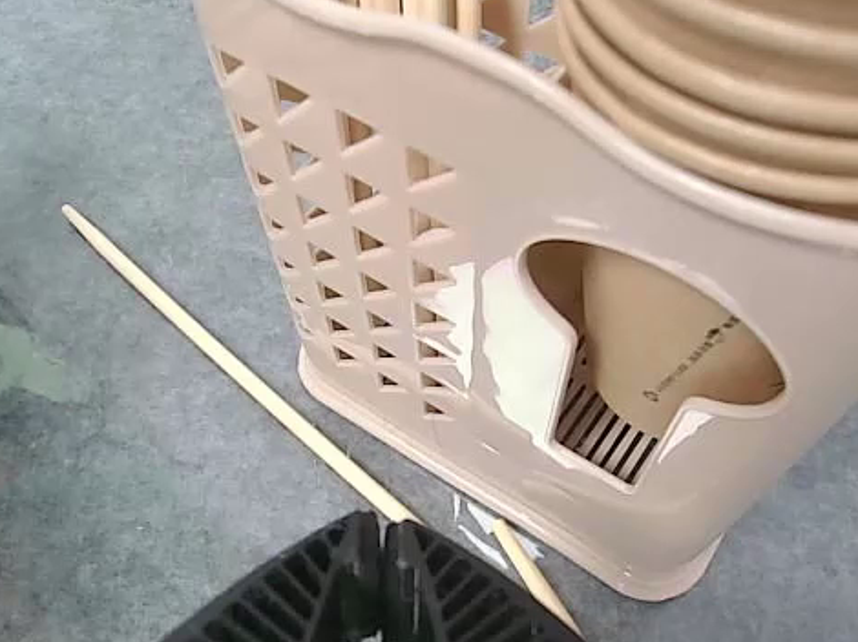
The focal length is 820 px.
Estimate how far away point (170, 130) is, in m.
0.329
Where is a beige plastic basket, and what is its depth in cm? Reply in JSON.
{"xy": [433, 287], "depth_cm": 17.3}
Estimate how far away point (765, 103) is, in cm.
10.0
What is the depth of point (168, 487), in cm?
25.6
